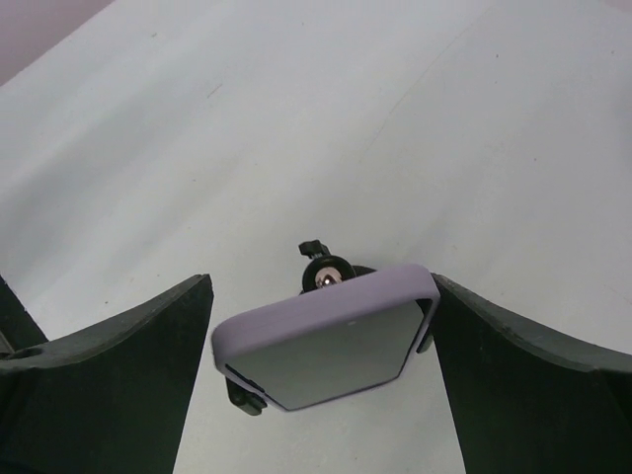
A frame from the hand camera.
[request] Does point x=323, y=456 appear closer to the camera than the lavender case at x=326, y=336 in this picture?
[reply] No
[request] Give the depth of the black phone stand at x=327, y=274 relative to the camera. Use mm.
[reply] 188
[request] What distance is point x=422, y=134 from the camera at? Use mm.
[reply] 417
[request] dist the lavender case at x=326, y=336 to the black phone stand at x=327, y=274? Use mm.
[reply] 54
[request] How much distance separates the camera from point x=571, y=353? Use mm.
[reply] 74
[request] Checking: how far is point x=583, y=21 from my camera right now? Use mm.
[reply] 444
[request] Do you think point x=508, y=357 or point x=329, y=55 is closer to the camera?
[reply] point x=508, y=357
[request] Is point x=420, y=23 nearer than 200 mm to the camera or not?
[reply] No
